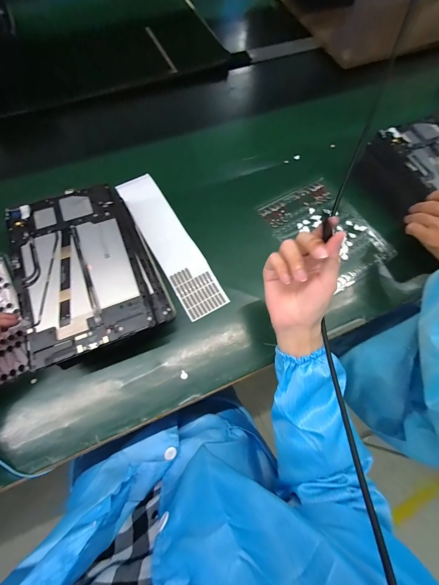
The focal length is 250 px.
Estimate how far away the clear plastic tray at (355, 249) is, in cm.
46.7
